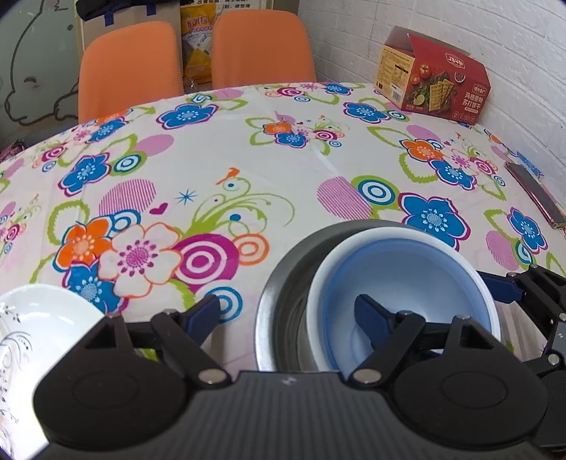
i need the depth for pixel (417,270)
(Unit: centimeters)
14.0
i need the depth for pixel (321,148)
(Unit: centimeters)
29.6
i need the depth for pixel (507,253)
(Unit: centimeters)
21.9
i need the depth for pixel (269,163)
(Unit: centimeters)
26.7
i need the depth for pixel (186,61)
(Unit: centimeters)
88.7
